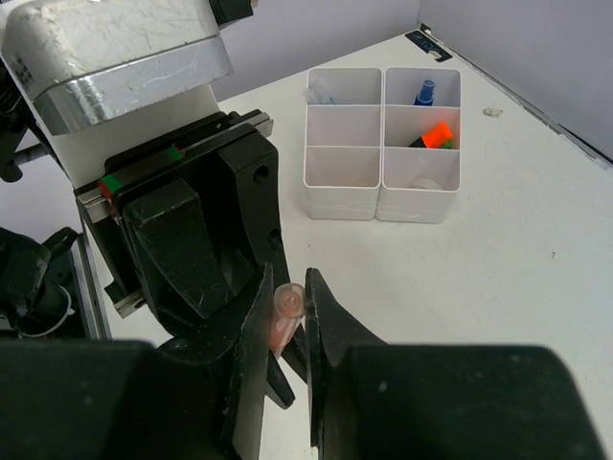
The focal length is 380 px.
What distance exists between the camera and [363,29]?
74.2 centimetres

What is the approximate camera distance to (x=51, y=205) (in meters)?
0.554

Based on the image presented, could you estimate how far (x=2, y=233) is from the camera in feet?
1.186

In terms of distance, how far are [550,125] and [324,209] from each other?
1.384 ft

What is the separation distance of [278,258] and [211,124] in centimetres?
6.3

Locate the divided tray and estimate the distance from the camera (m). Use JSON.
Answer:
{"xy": [378, 196], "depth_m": 0.467}

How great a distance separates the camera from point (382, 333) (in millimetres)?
429

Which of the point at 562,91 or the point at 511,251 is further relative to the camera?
the point at 562,91

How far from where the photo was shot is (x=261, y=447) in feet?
1.227

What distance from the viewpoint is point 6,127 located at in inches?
7.36

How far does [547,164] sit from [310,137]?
1.159 feet

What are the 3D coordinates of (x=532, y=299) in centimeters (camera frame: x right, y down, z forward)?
(26.7, 7.5, 44.0)

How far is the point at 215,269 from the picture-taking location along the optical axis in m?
0.147

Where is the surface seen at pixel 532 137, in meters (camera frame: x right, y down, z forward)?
(0.349, -0.152, 0.575)

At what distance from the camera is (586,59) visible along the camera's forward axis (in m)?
0.535

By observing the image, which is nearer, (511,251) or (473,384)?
(473,384)

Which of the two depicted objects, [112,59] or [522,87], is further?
[522,87]

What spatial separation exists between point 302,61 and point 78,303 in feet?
1.882
